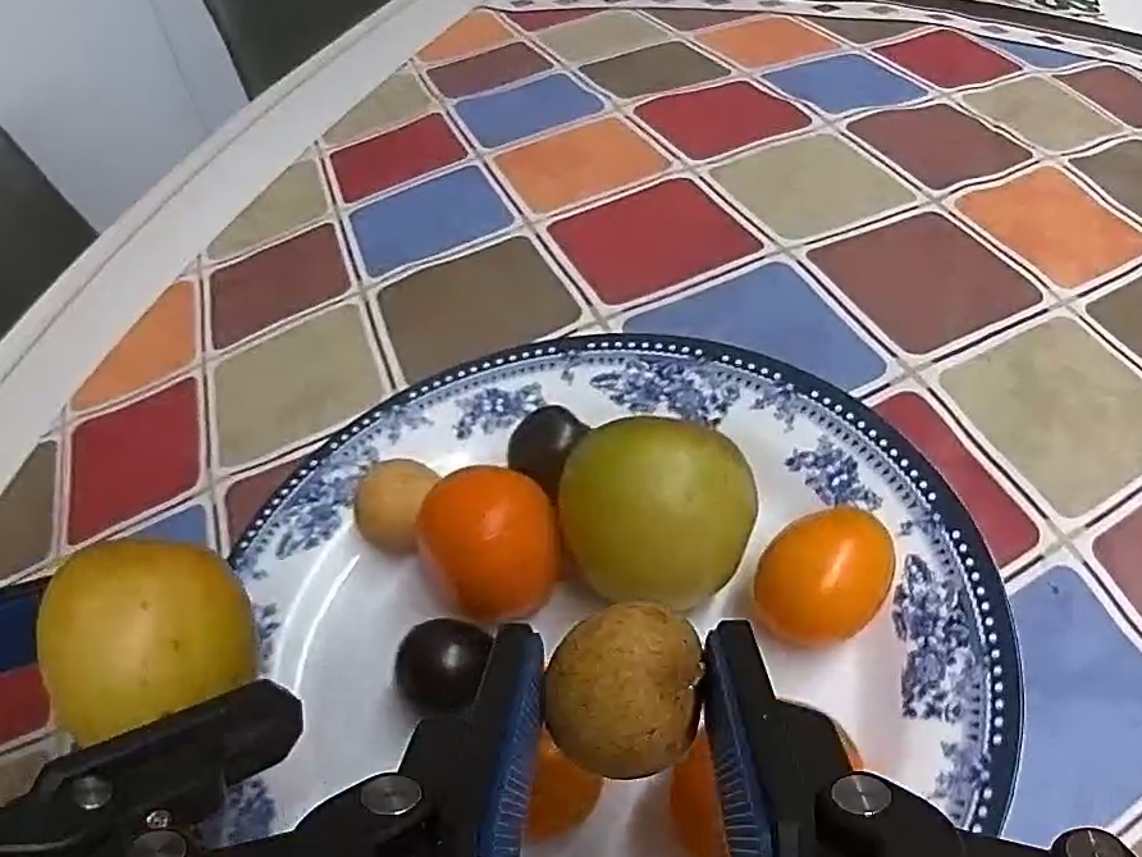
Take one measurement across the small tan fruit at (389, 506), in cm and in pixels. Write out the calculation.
Real span ≈ 2.6 cm
Edges: (376, 548), (405, 459)
Apparent span = √((405 - 376)² + (548 - 459)²) = 94 px
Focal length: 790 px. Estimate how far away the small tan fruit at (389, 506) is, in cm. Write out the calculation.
Depth = focal length × real span / apparent span = 790 × 2.6 / 94 = 21.9 cm
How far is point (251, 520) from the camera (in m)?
0.22
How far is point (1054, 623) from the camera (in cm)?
18.2
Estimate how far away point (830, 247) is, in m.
0.29
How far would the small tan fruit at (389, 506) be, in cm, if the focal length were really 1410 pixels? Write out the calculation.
Depth = focal length × real span / apparent span = 1410 × 2.6 / 94 = 39.0 cm
